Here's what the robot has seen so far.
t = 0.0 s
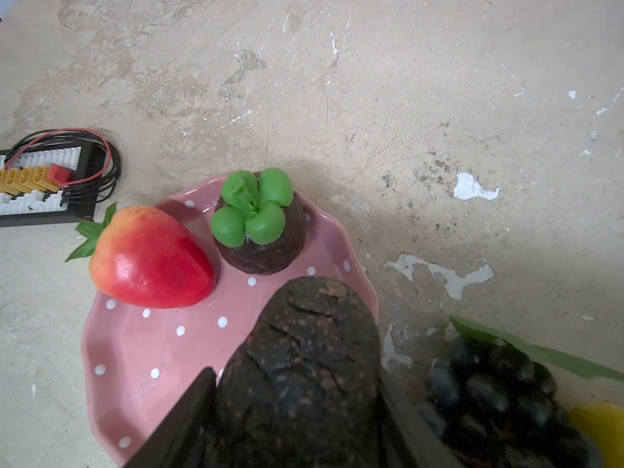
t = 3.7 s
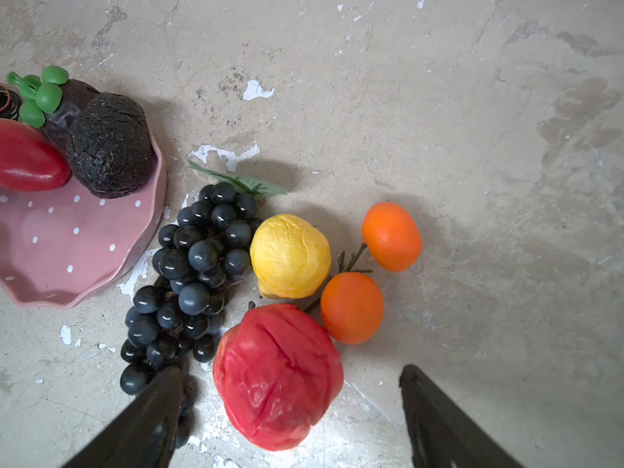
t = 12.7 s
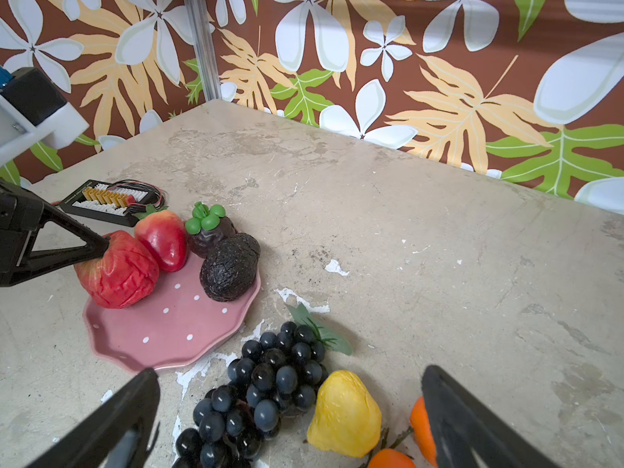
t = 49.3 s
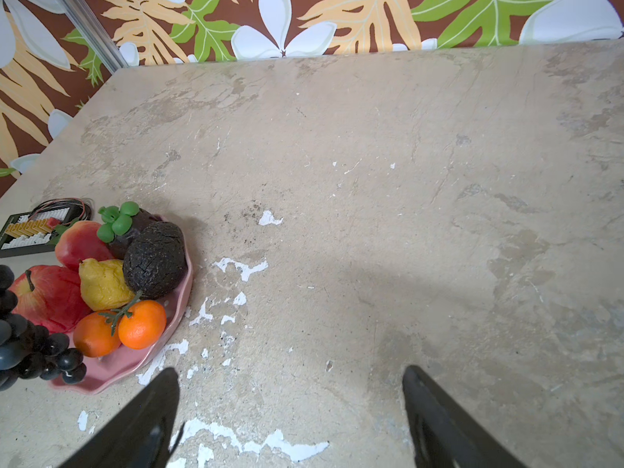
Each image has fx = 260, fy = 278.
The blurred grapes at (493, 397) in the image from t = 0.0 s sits 13.6 centimeters from the camera.
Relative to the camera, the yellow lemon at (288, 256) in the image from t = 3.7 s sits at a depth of 15.9 centimeters.
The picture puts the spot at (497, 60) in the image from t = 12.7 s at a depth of 44.3 centimeters.
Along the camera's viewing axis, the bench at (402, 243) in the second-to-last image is 38.5 centimeters out.
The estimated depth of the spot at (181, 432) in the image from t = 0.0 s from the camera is 6.3 centimeters.
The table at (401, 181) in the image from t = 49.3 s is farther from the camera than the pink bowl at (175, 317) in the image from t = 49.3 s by 6.5 centimeters.
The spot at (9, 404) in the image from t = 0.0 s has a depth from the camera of 17.8 centimeters.
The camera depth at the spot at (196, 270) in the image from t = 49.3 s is 30.4 centimeters.
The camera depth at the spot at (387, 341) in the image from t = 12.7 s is 28.8 centimeters.
